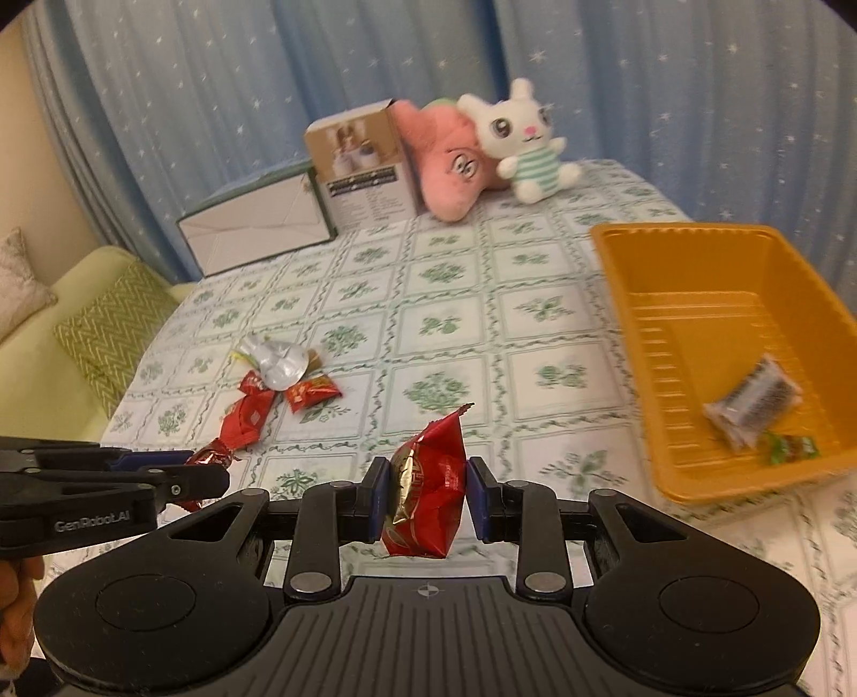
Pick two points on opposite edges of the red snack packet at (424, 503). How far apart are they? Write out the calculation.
Physical span: about 4.8 cm
Opposite edges: (418, 556), (435, 420)
Apparent span = sqrt((435 - 418)^2 + (556 - 420)^2) = 137 px
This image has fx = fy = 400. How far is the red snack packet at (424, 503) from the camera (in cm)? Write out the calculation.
Depth = focal length * physical span / apparent span = 400 * 4.8 / 137 = 14.0 cm
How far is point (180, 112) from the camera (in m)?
0.826
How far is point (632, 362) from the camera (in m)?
0.221
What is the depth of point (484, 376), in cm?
33.1
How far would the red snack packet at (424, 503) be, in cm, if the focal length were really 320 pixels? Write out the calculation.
Depth = focal length * physical span / apparent span = 320 * 4.8 / 137 = 11.2 cm
